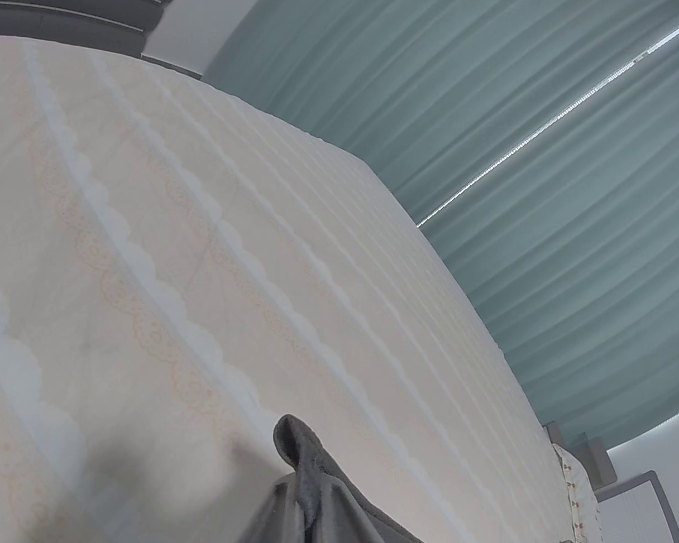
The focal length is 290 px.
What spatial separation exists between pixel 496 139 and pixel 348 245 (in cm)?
123.6

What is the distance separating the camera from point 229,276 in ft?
0.591

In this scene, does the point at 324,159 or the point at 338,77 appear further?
the point at 338,77

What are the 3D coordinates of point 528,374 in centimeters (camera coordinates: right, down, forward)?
(100.2, 49.0, 131.7)

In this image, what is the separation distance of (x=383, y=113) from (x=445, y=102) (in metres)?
0.295

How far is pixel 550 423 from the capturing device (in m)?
1.320

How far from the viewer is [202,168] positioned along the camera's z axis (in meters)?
0.240

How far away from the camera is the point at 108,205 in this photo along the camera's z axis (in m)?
0.138

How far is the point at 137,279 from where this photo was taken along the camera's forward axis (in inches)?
4.97

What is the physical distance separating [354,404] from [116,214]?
19.6 centimetres

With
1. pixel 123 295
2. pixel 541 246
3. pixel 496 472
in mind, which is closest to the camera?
pixel 123 295

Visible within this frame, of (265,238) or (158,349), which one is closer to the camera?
(158,349)

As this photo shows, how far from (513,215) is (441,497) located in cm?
133.7

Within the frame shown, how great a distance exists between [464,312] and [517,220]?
2.324 ft

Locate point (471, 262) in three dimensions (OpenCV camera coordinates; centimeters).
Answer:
(62.0, -5.8, 134.3)

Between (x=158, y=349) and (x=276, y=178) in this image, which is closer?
(x=158, y=349)

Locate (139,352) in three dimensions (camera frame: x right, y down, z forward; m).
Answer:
(-0.086, 0.032, 0.104)

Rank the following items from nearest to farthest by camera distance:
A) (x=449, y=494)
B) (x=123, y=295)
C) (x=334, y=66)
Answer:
(x=123, y=295) → (x=449, y=494) → (x=334, y=66)

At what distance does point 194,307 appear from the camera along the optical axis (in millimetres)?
143

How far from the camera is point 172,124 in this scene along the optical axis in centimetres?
25.3

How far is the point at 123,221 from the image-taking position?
14.1 cm

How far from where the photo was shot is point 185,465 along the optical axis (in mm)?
88

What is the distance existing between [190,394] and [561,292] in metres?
1.565
